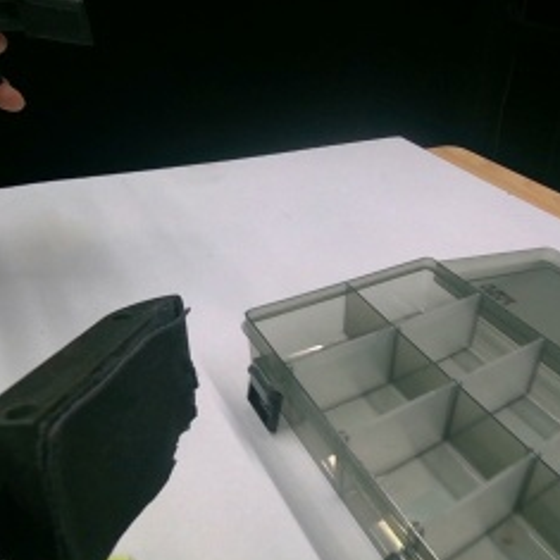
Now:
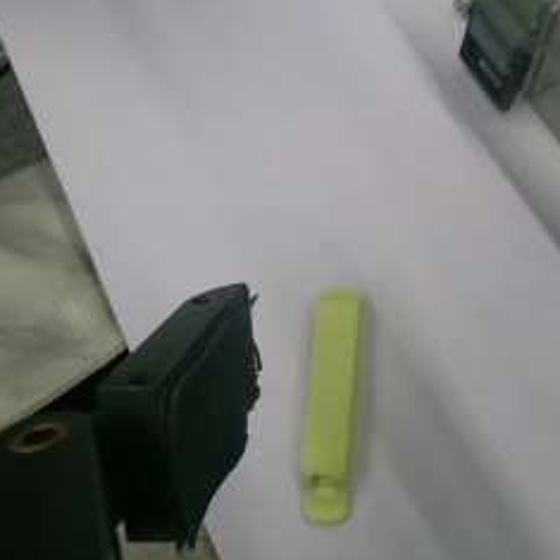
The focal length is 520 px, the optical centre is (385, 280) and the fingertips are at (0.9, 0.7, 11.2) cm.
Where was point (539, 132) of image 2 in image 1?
[297, 447]
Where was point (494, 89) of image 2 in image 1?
[266, 417]
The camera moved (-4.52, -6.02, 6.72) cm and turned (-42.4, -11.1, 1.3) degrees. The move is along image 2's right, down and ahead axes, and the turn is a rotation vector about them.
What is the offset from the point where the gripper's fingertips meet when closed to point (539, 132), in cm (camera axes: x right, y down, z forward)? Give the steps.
In image 1: (297, 447)
Lens distortion: small
With the camera's turn undone = (297, 447) rotated by (42.4, 11.1, -1.3) degrees = (401, 42)
Disparity in x = 401 - 539 = -138 px
Pixels from centre = 401 - 385 = 16 px
Depth = (focal length × move right - pixels from centre × move ahead) / disparity = (520 × (-4.52) - 16 × 6.72) / (-138) = (-2350.4 - 107.52) / (-138) = -2457.92 / (-138) = 17.8 cm
Right of the camera = (x - centre x) × depth / focal length = (539 - 385) × 17.8 / 520 = 5.3 cm
Down from the camera = (y - centre y) × depth / focal length = (132 - 280) × 17.8 / 520 = -5.1 cm
From the fingertips = (right, down, depth) - fingertips = (5.3, -5.1, 17.8) - (0.9, 0.7, 11.2) = (4.4, -5.8, 6.6) cm
Would closing now pinch that exact spot? no
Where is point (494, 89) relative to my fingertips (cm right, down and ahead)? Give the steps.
In image 1: (266, 417)
Lens distortion: small
With the camera's turn undone = (266, 417) rotated by (42.4, 11.1, -1.3) degrees = (366, 10)
Disparity in x = 366 - 494 = -128 px
Pixels from centre = 366 - 385 = -19 px
Depth = (focal length × move right - pixels from centre × move ahead) / disparity = (520 × (-4.52) - (-19) × 6.72) / (-128) = (-2350.4 - (-127.68)) / (-128) = -2222.72 / (-128) = 17.4 cm
Right of the camera = (x - centre x) × depth / focal length = (494 - 385) × 17.4 / 520 = 3.6 cm
Down from the camera = (y - centre y) × depth / focal length = (89 - 280) × 17.4 / 520 = -6.4 cm
From the fingertips = (right, down, depth) - fingertips = (3.6, -6.4, 17.4) - (0.9, 0.7, 11.2) = (2.7, -7.1, 6.2) cm
Would closing now pinch that exact spot? no
